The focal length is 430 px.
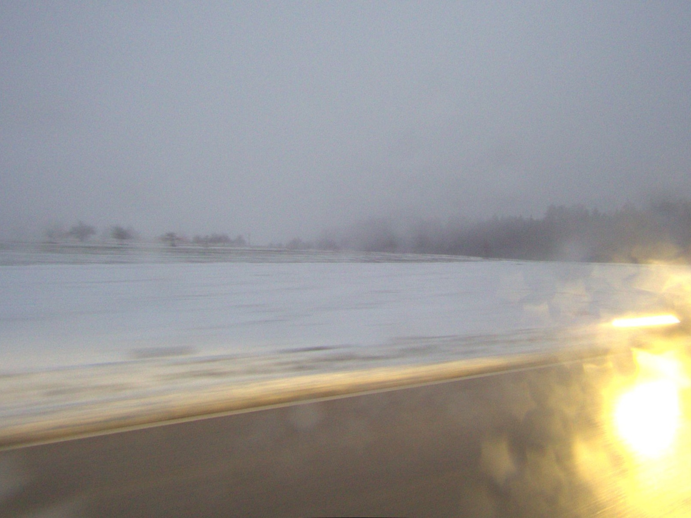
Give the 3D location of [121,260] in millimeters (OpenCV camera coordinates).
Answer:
(-14090, 129, 27262)

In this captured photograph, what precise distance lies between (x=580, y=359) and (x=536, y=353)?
69cm

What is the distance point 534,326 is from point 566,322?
1.89 m

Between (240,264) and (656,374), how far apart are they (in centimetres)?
2478

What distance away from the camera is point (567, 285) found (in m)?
21.7

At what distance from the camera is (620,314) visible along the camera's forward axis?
46.0 feet

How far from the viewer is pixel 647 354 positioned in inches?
292

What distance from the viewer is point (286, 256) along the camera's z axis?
1837 inches

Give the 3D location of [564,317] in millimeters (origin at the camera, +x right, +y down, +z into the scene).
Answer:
(6824, 1760, 13035)

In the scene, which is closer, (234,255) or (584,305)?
(584,305)

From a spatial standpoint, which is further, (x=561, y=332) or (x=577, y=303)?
(x=577, y=303)

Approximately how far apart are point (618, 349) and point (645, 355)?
0.66 meters

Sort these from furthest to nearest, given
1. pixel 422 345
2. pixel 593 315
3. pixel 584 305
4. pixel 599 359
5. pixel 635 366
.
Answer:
pixel 584 305 → pixel 593 315 → pixel 422 345 → pixel 599 359 → pixel 635 366

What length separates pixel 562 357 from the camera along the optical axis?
23.9 feet

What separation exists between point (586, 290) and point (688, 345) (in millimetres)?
12201

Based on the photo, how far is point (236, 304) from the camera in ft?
38.2

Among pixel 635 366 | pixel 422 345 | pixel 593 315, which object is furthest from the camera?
pixel 593 315

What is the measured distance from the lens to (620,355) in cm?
721

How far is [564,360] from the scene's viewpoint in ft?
22.6

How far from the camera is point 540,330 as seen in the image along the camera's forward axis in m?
11.2

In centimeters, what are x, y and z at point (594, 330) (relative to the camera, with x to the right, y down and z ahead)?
(718, 196, 1200)

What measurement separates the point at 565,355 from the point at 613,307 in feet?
31.7

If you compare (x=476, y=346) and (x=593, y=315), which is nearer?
(x=476, y=346)
